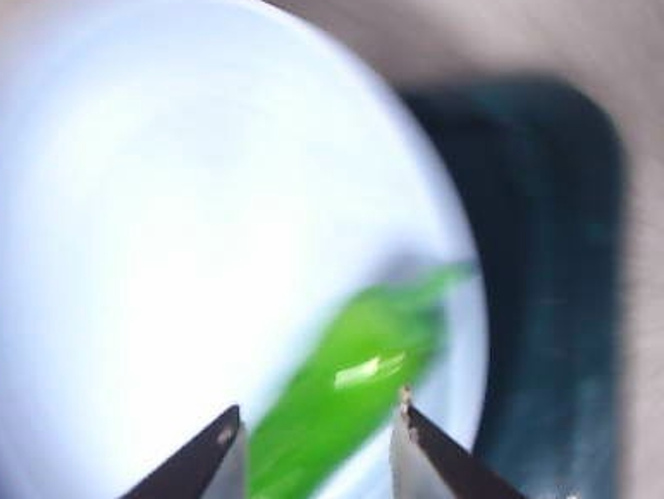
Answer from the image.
Prompt: Along the viewing direction, how far away is the plate located at [135, 243]? In mm, please.
Response: 269 mm

Prompt: What is the depth value of the pepper located at [350, 393]? In mm, please.
Response: 203 mm

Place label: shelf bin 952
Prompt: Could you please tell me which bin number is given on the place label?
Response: The place label gives bin number 952.

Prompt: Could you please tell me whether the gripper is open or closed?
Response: It is open.

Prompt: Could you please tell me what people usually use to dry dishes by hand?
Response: A dish towel.

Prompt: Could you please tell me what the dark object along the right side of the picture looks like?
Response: It looks like a dark, teal-black tray with rounded corners.

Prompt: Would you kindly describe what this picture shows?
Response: A blurry close-up shows a green pepper in a round white dish, with a dark tray-like object beside it and two gripper fingers at the bottom edge.

